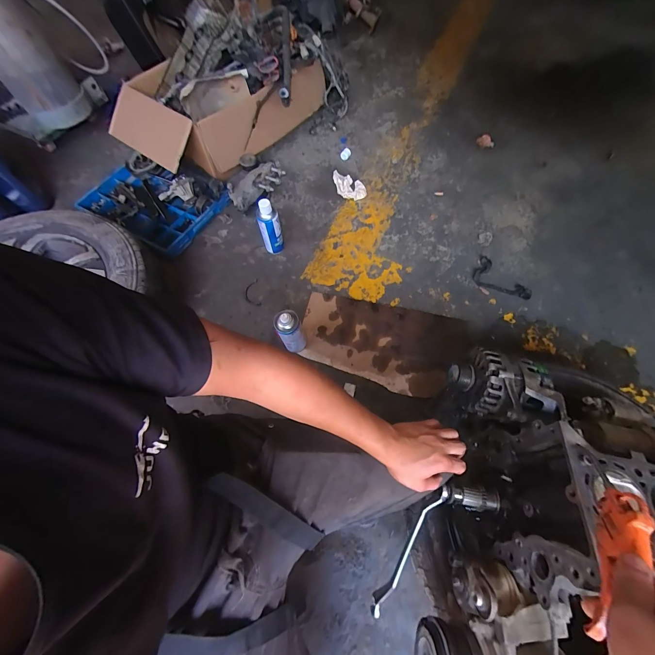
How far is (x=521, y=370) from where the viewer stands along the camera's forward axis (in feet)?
1.708

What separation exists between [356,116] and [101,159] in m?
1.148

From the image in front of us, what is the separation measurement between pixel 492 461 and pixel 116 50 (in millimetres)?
2404

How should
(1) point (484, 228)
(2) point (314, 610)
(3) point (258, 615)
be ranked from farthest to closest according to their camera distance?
(1) point (484, 228) > (2) point (314, 610) > (3) point (258, 615)

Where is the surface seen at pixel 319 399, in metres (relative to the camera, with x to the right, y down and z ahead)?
(-0.011, 0.095, 0.388)

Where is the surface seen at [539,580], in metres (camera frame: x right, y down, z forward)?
(0.287, 0.342, 0.397)

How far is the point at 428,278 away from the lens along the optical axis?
38.49 inches

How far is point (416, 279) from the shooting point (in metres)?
0.978

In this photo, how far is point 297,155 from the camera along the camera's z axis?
1313 millimetres

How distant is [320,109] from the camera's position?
1229 mm

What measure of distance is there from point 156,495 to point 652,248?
60.56 inches

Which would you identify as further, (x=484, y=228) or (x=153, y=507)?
(x=484, y=228)

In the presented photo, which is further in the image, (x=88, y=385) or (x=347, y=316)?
(x=347, y=316)

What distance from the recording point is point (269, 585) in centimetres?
40.4

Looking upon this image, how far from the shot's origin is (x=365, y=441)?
1.406 feet

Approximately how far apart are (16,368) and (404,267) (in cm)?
96.9

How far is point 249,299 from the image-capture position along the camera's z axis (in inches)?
37.55

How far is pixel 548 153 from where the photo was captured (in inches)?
48.46

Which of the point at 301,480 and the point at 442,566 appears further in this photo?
the point at 442,566

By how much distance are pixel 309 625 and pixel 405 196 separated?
128.5 cm

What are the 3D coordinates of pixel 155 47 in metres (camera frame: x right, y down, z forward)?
(-0.790, -1.285, 1.348)

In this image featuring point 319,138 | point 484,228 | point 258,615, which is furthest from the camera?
point 319,138

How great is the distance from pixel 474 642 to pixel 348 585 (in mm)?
312
